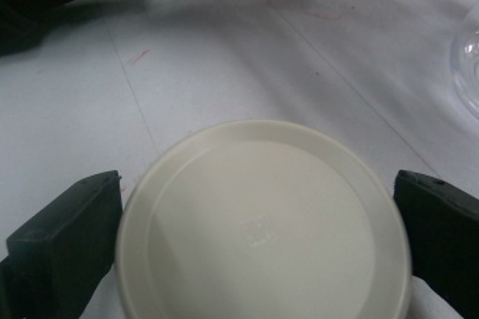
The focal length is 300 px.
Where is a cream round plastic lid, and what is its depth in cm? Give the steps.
Location: (263, 230)
Edge pixels: (120, 227), (403, 227)
Size in pixels = 403 - 120 = 283 px
Real size: about 7.1 cm
Depth = focal length * real size / size in pixels = 300 * 7.1 / 283 = 7.5 cm
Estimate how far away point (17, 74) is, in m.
0.157
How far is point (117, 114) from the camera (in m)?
0.139
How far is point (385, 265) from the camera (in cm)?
7.1
